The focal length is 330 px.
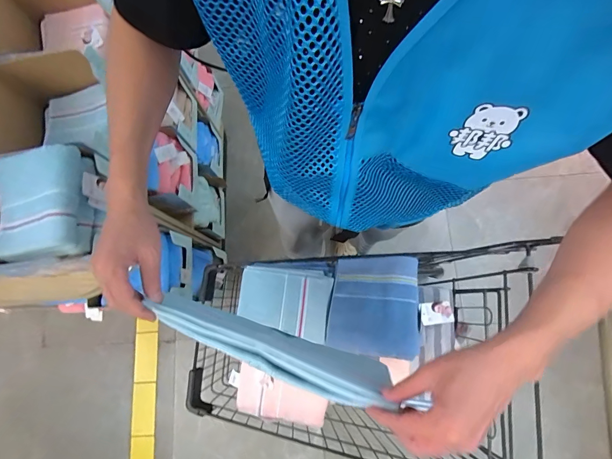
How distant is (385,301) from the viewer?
0.636 metres

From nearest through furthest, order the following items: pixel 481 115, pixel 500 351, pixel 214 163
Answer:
pixel 481 115, pixel 500 351, pixel 214 163

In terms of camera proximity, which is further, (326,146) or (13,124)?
(13,124)

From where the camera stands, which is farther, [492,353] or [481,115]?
[492,353]

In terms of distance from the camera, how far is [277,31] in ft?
0.879

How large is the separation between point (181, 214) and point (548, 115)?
976 mm

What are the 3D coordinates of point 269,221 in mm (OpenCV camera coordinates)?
(-171, -39, 1538)

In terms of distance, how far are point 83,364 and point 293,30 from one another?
1796 millimetres

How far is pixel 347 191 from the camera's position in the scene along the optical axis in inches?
16.20

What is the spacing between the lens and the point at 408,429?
1.090 feet

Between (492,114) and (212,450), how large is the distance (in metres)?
1.578

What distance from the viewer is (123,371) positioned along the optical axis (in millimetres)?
1493

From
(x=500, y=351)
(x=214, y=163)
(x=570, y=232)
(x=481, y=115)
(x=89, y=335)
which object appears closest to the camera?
(x=481, y=115)

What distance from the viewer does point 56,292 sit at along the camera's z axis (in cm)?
74.8

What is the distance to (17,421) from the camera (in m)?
1.410

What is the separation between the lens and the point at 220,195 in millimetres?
1398

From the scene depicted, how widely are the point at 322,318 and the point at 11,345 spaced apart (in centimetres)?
166.0

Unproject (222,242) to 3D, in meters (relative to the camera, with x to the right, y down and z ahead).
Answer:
(-0.366, 0.055, 1.446)

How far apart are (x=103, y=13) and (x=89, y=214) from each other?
515mm

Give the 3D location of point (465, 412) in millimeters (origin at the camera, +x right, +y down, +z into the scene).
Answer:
(145, 166, 303)

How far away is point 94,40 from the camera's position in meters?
0.747

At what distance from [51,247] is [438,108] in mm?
625

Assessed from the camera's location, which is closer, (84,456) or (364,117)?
(364,117)
